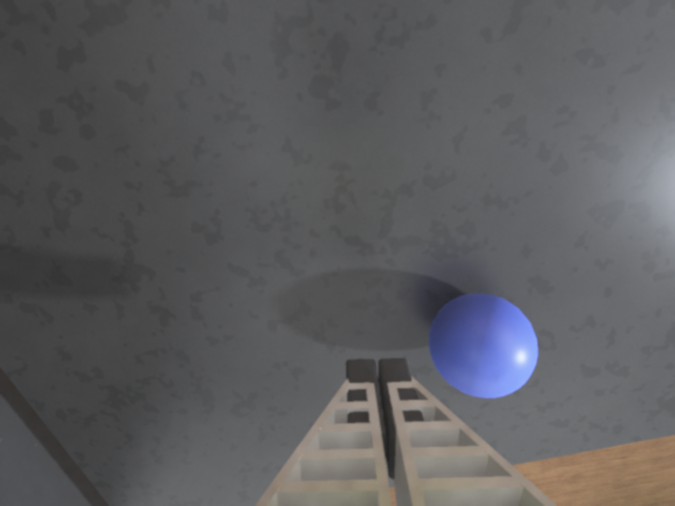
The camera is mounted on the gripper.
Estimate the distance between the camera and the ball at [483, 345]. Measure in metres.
About 0.137 m.
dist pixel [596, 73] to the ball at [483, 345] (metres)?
About 0.109 m.
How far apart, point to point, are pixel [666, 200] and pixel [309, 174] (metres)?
About 0.150 m.
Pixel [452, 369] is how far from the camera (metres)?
About 0.144 m.
